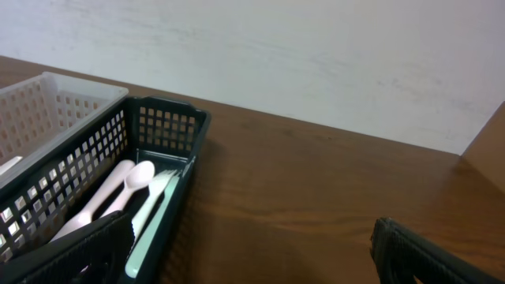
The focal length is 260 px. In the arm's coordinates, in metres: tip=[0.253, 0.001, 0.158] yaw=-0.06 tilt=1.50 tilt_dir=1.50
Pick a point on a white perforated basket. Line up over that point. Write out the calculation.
White perforated basket: at (50, 103)
Spot straight below the gripper: below the image
Offset right in the image ~ -0.273 m
Offset up in the image ~ 0.271 m
Image right, in the arm's axes = (cos(yaw), sin(yaw)) = (cos(-0.06), sin(-0.06)) = (0.998, -0.060)
Image up, in the arm's axes = (-sin(yaw), cos(yaw)) = (0.060, 0.998)
Move = offset right * image right + offset up * image up = -0.273 * (0.998, -0.060) + 0.271 * (0.060, 0.998) = (-0.256, 0.287) m
New position = tip + move = (0.253, 0.001) + (-0.256, 0.287) = (-0.003, 0.288) m
Distance to move = sqrt((-0.256)**2 + 0.287**2) = 0.385 m
Already lined up (within 0.02 m)? 0.385 >= 0.02, so no
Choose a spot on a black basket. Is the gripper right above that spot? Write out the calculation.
Black basket: at (150, 128)
Spot straight below the gripper: below the image
Offset right in the image ~ -0.132 m
Offset up in the image ~ 0.270 m
Image right, in the arm's axes = (cos(yaw), sin(yaw)) = (cos(-0.06), sin(-0.06)) = (0.998, -0.060)
Image up, in the arm's axes = (-sin(yaw), cos(yaw)) = (0.060, 0.998)
Move = offset right * image right + offset up * image up = -0.132 * (0.998, -0.060) + 0.270 * (0.060, 0.998) = (-0.116, 0.277) m
New position = tip + move = (0.253, 0.001) + (-0.116, 0.277) = (0.137, 0.278) m
Distance to move = sqrt((-0.116)**2 + 0.277**2) = 0.300 m
Lined up (within 0.02 m)? 0.300 >= 0.02, so no
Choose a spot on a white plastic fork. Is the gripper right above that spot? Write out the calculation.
White plastic fork: at (158, 184)
Spot straight below the gripper: below the image
Offset right in the image ~ -0.093 m
Offset up in the image ~ 0.183 m
Image right, in the arm's axes = (cos(yaw), sin(yaw)) = (cos(-0.06), sin(-0.06)) = (0.998, -0.060)
Image up, in the arm's axes = (-sin(yaw), cos(yaw)) = (0.060, 0.998)
Move = offset right * image right + offset up * image up = -0.093 * (0.998, -0.060) + 0.183 * (0.060, 0.998) = (-0.082, 0.188) m
New position = tip + move = (0.253, 0.001) + (-0.082, 0.188) = (0.171, 0.189) m
Distance to move = sqrt((-0.082)**2 + 0.188**2) = 0.205 m
Lined up (within 0.02 m)? 0.205 >= 0.02, so no
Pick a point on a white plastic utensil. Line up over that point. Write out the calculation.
White plastic utensil: at (140, 174)
Spot straight below the gripper: below the image
Offset right in the image ~ -0.120 m
Offset up in the image ~ 0.194 m
Image right, in the arm's axes = (cos(yaw), sin(yaw)) = (cos(-0.06), sin(-0.06)) = (0.998, -0.060)
Image up, in the arm's axes = (-sin(yaw), cos(yaw)) = (0.060, 0.998)
Move = offset right * image right + offset up * image up = -0.120 * (0.998, -0.060) + 0.194 * (0.060, 0.998) = (-0.108, 0.201) m
New position = tip + move = (0.253, 0.001) + (-0.108, 0.201) = (0.145, 0.202) m
Distance to move = sqrt((-0.108)**2 + 0.201**2) = 0.228 m
Already lined up (within 0.02 m)? 0.228 >= 0.02, so no
